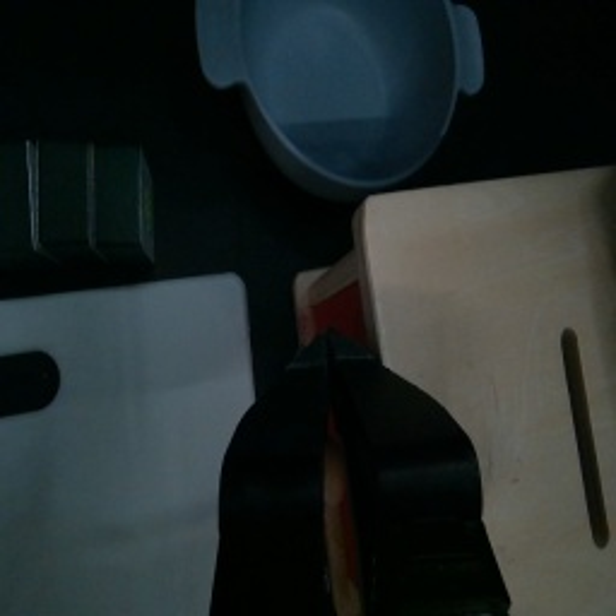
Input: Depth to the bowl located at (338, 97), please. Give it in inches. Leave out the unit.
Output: 10.0
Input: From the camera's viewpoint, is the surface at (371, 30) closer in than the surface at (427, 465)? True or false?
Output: False
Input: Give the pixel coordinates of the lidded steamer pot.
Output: Not found
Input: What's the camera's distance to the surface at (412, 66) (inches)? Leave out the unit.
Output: 9.9
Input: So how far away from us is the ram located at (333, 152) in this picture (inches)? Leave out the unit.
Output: Not in view
